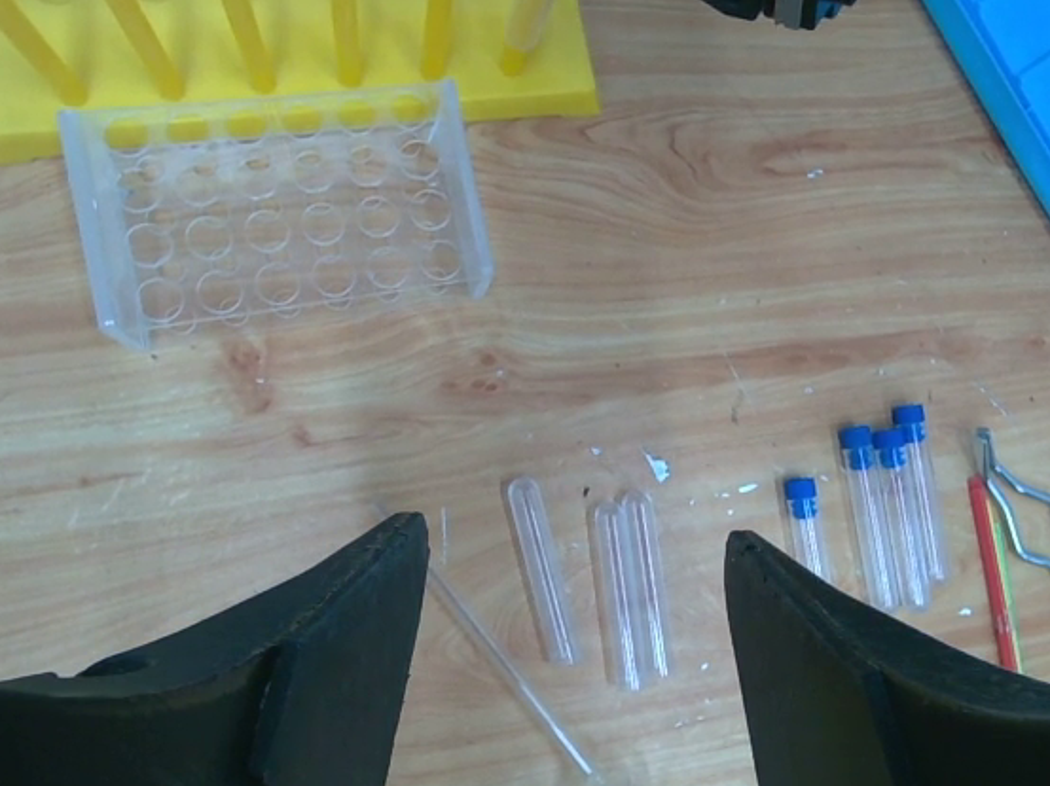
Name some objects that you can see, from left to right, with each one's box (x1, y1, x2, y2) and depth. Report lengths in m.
clear glass test tube: [506, 475, 580, 665], 0.301 m
clear glass test tube: [591, 500, 648, 691], 0.305 m
clear glass test tube: [618, 491, 671, 678], 0.308 m
clear glass test tube: [783, 477, 832, 581], 0.319 m
clear glass test tube: [838, 424, 900, 612], 0.336 m
clear glass test tube: [872, 428, 931, 610], 0.340 m
clear glass test tube: [893, 403, 950, 583], 0.338 m
red stick: [967, 475, 1020, 672], 0.347 m

